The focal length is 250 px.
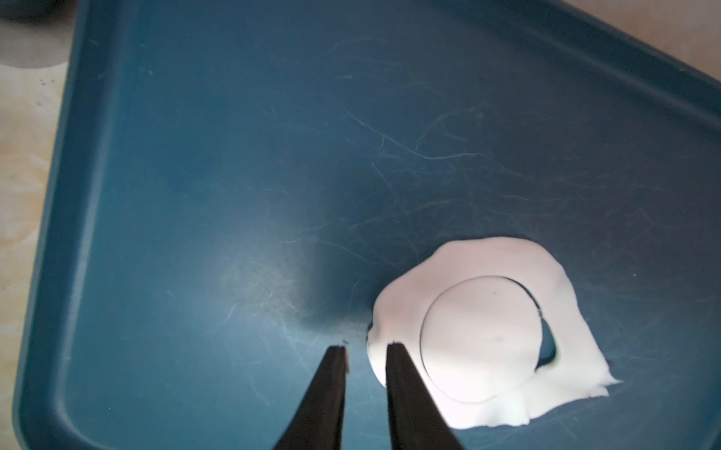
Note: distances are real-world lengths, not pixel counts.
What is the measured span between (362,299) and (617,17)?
180mm

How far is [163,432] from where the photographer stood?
0.420ft

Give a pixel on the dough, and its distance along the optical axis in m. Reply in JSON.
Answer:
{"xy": [578, 351], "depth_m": 0.134}

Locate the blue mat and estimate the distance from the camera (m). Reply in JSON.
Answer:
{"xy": [273, 155], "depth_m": 0.113}

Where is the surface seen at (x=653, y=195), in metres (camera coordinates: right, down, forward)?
(0.151, -0.013, 0.130)

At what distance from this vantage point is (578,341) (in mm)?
134

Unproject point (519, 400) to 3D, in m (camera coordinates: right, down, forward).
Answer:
(0.085, 0.090, 0.136)

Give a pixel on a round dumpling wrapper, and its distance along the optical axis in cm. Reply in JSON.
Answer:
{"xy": [480, 339], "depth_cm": 12.7}

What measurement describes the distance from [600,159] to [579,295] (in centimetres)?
6.6

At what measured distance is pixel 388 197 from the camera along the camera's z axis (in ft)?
0.39

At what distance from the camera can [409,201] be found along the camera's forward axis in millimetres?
120

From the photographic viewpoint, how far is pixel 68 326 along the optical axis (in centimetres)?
11.7

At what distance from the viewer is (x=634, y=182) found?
12.8 centimetres

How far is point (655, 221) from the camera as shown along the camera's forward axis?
0.431ft

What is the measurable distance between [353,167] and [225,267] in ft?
0.24

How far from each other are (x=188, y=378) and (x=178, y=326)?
2.6cm

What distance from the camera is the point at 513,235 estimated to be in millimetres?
126

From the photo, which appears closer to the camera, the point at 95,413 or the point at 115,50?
the point at 115,50
